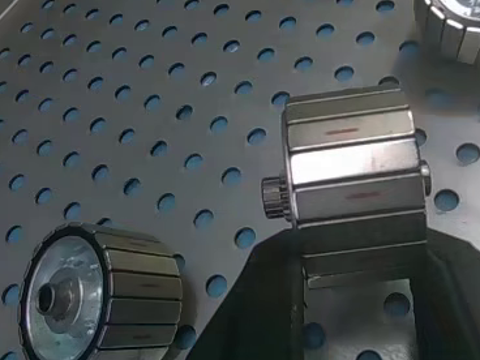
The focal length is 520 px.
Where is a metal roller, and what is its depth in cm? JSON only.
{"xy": [101, 296], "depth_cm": 11.0}
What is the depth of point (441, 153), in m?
0.14
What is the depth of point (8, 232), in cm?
16.5
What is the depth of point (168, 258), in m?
0.12
